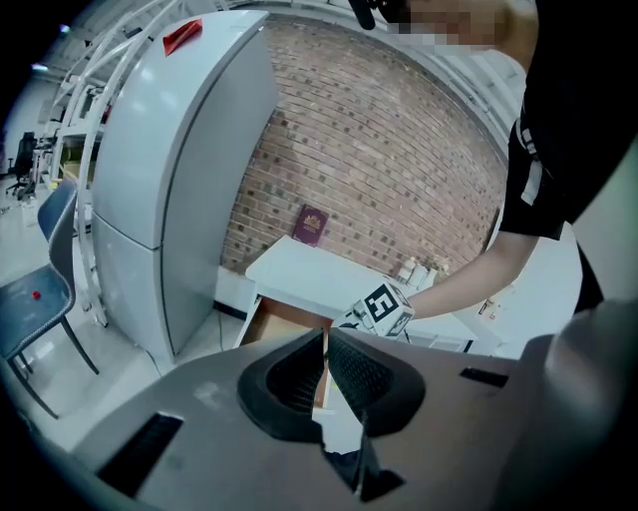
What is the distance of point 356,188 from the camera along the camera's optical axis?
0.872 meters

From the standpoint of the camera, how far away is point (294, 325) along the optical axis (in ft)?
1.806

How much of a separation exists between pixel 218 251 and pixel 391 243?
113.1cm

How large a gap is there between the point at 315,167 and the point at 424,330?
0.979 m

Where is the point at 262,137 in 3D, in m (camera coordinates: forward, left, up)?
(0.729, 0.354, 0.710)

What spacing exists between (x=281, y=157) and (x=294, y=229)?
0.441 m

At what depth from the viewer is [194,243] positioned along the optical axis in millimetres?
540

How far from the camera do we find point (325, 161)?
81.0cm

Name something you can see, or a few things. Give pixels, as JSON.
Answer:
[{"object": "tall grey cabinet", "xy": [150, 199]}]

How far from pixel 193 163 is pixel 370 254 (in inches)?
40.78

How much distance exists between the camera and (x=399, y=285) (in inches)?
36.32

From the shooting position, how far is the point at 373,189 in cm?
88.0

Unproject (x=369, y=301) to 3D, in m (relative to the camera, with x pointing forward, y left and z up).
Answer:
(0.259, -0.085, -0.083)

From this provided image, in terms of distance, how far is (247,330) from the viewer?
1.322 feet

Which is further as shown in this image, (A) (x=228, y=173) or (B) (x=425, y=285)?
(B) (x=425, y=285)

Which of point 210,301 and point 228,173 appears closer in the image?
point 228,173

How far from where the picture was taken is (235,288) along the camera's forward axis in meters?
0.974

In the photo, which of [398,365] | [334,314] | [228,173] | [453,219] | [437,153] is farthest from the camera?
[453,219]
